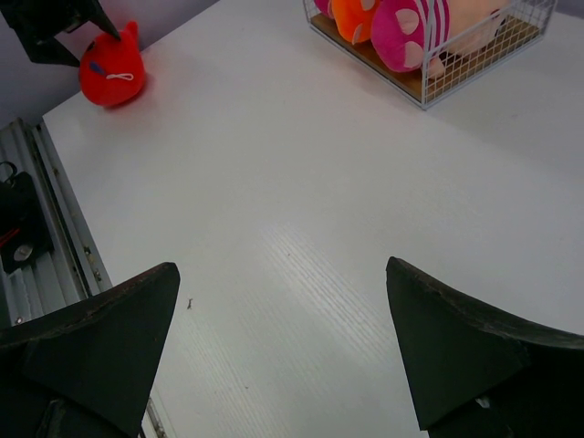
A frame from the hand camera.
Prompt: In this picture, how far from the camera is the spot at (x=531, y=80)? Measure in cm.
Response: 44.6 centimeters

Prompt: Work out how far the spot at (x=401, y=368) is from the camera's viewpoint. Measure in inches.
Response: 12.4 inches

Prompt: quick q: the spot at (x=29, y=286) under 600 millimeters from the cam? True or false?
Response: true

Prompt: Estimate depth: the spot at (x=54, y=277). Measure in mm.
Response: 475 millimeters

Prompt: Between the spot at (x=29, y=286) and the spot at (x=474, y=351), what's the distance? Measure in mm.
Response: 563 millimeters

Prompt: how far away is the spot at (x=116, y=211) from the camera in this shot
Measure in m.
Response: 0.511 meters

